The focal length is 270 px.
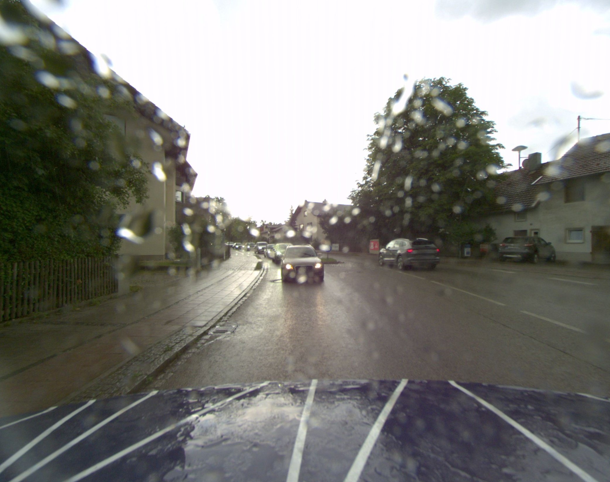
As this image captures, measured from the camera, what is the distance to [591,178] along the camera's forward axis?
50.9ft

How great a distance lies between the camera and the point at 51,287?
5.53 meters

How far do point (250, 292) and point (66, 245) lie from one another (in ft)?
16.2

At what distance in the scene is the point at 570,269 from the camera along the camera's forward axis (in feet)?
41.2

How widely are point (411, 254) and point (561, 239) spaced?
12.9 meters

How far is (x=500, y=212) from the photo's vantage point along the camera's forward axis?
19.7 meters

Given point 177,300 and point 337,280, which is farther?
point 337,280

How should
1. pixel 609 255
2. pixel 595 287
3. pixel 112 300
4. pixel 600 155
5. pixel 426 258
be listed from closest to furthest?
pixel 112 300
pixel 595 287
pixel 426 258
pixel 609 255
pixel 600 155

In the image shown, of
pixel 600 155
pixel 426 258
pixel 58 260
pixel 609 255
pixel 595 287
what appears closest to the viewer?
pixel 58 260

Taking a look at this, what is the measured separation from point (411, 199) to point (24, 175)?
20.4m

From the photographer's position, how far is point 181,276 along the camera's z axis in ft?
40.8

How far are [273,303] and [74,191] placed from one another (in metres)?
5.41

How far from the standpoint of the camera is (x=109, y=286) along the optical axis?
711cm

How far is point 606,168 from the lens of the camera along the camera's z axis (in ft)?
48.3

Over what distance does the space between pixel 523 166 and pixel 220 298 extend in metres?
29.9

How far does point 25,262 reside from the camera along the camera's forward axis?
5.00 meters

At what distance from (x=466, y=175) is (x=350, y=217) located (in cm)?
1527

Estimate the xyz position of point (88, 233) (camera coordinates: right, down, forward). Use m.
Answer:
(-5.25, -0.17, 6.72)

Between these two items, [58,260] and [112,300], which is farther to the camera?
[112,300]

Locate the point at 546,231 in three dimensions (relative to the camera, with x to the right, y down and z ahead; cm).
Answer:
(1661, -65, 1762)

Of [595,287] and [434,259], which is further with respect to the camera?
[434,259]

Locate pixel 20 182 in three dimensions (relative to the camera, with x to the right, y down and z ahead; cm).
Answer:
(-495, -101, 488)

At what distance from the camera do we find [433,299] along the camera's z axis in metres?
7.17
